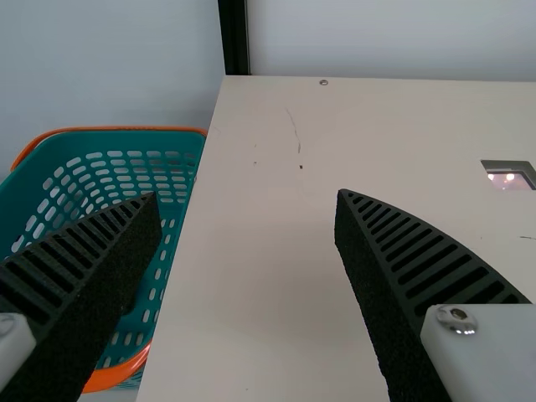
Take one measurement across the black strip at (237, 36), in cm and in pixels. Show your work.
Physical span ~ 4.0 cm
Endpoints: (222, 38), (247, 36)
Span in the image = sqrt((247 - 222)**2 + (38 - 36)**2) = 25 px
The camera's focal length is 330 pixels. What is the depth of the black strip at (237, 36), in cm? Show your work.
Depth = focal length * physical span / span in the image = 330 * 4.0 / 25 = 52.8 cm
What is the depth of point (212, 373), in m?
0.26
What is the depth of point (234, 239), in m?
0.35
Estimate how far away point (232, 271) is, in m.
0.32
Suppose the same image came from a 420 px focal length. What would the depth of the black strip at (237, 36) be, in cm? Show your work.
Depth = focal length * physical span / span in the image = 420 * 4.0 / 25 = 67.2 cm
